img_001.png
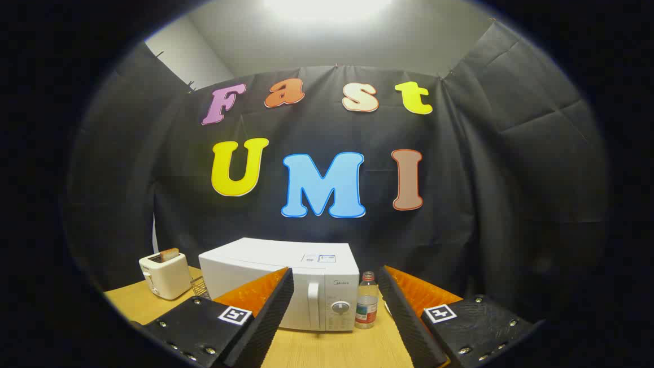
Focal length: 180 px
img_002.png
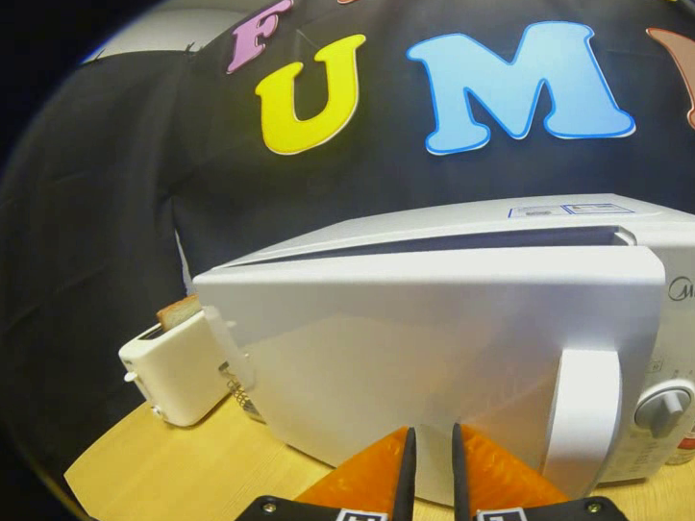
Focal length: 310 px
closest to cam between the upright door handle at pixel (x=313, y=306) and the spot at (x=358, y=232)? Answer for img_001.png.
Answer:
the upright door handle at pixel (x=313, y=306)
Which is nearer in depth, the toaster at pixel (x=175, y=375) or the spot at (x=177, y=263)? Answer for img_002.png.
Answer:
the toaster at pixel (x=175, y=375)
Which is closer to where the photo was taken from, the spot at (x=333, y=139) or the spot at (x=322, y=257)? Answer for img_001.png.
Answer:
the spot at (x=322, y=257)
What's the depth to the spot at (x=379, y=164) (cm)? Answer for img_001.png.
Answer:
75.1 cm
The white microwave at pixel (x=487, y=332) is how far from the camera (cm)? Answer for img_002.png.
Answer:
10.1 cm
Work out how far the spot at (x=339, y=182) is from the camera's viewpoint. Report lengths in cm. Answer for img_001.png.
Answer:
74.8 cm
